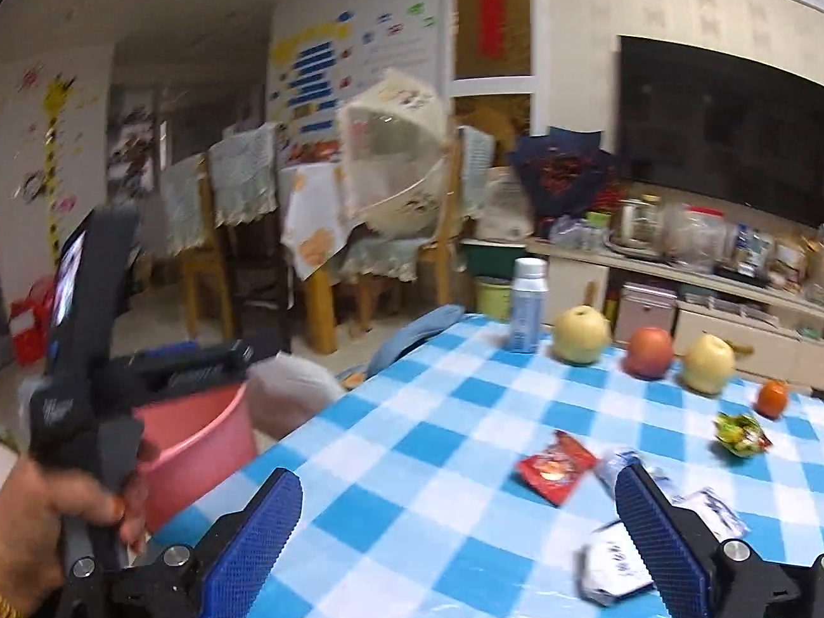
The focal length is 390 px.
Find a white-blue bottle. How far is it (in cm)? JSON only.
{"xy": [527, 313], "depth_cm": 54.3}
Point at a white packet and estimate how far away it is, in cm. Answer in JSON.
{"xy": [613, 563], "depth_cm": 22.5}
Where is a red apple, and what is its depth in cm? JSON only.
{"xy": [648, 350], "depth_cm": 49.1}
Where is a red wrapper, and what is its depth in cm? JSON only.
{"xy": [554, 461], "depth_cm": 32.8}
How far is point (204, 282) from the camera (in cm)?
183.6
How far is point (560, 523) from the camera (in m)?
0.288
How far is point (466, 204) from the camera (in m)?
1.488
